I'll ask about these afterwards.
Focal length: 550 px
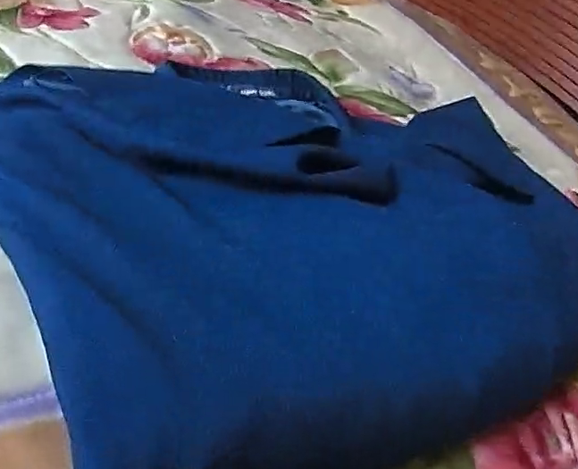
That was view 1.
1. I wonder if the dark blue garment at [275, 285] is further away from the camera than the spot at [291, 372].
yes
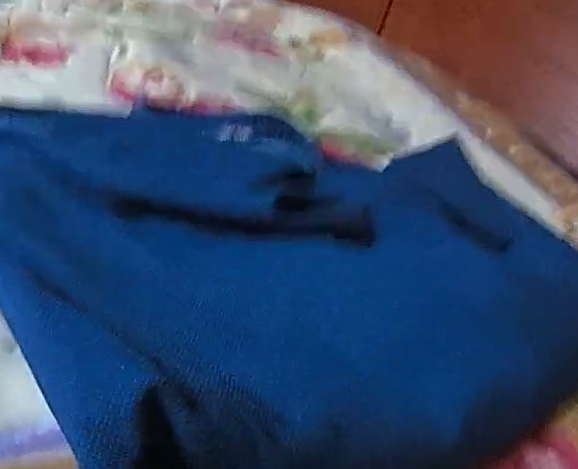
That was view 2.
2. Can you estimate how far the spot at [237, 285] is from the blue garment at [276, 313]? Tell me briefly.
Just about 21 mm.
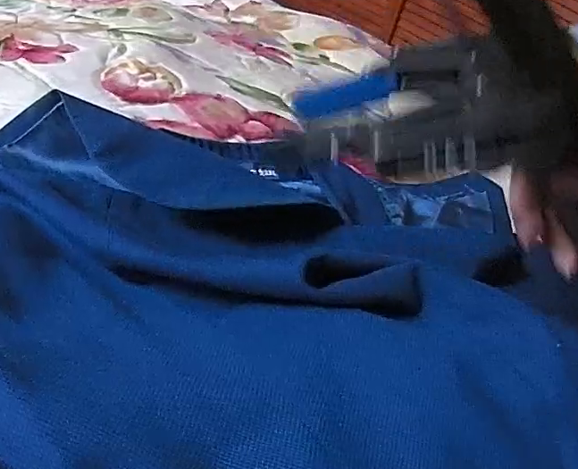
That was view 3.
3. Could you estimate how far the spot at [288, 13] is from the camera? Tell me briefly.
Depth: 1027 mm.
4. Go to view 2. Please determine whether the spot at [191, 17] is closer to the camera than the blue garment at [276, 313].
no
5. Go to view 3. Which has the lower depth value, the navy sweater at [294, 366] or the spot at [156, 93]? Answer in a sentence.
That would be the navy sweater at [294, 366].
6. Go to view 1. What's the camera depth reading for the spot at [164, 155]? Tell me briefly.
Around 268 mm.
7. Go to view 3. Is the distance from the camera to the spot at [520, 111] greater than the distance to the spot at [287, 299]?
no
